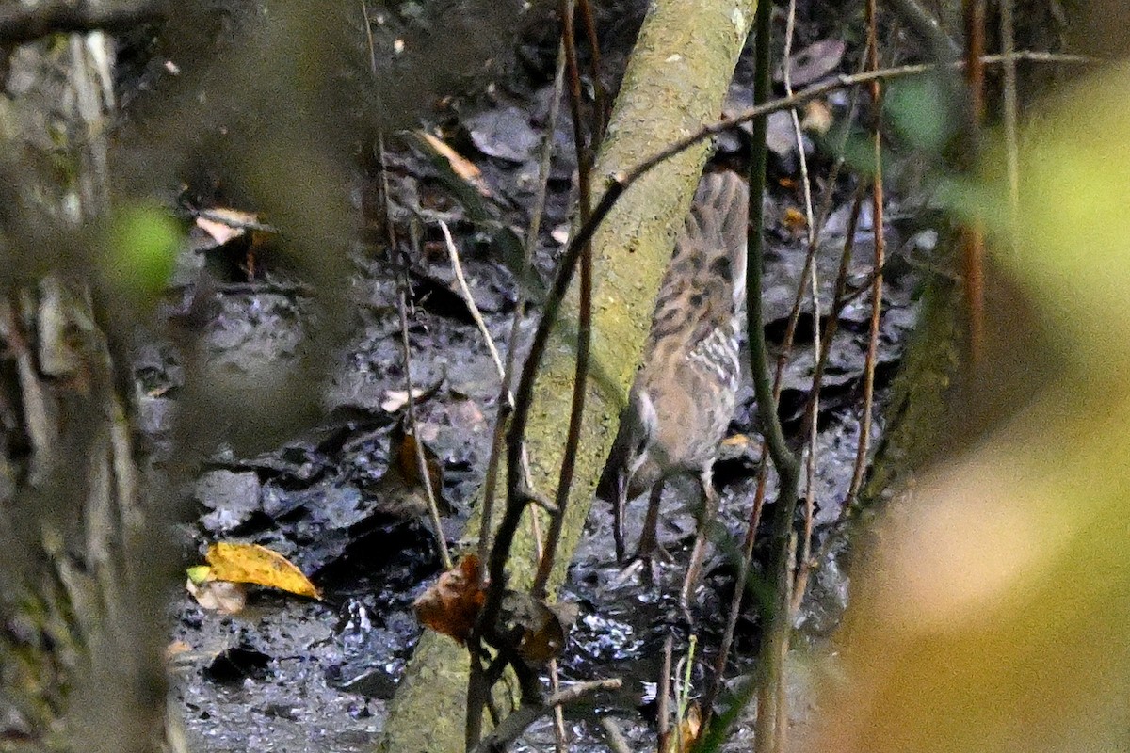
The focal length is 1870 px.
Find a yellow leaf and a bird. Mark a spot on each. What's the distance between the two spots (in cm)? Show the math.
Yellow leaf: pixel (258, 568), depth ≈ 89.6 cm
Bird: pixel (686, 368), depth ≈ 112.7 cm
Gap across the image ≈ 24.1 cm
Depth gap = 112.7 - 89.6 = 23.1 cm
Straight-line distance = sqrt(gap across the image^2 + depth gap^2) = sqrt(24.1^2 + 23.1^2) = 33.4 cm
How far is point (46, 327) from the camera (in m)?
0.56
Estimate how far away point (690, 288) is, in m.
1.18
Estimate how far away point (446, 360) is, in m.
1.07
